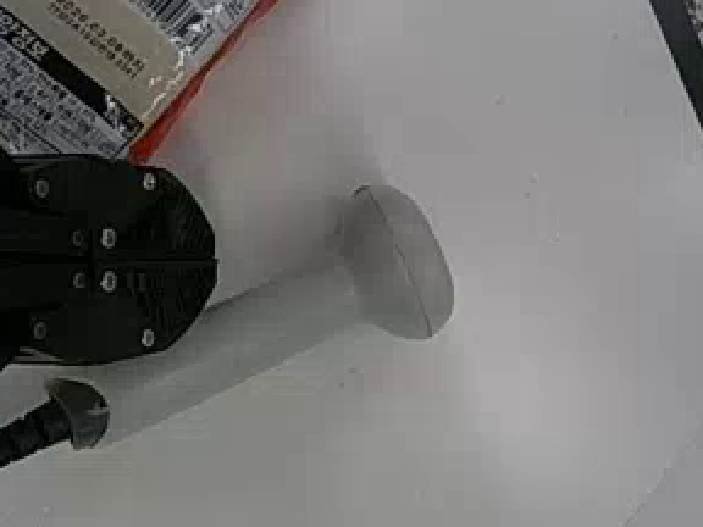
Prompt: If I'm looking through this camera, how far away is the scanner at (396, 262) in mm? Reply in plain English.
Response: I'd say 182 millimeters.

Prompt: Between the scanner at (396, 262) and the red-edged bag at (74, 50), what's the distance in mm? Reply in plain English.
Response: Somewhere around 136 millimeters.

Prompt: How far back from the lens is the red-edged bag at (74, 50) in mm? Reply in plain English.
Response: The depth is 189 millimeters.

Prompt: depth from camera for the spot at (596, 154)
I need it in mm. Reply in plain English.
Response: Approximately 363 millimeters.

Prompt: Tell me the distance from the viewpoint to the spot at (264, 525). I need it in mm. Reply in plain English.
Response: About 228 millimeters.

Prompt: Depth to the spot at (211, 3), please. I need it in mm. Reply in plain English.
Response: It's roughly 213 millimeters from the lens.

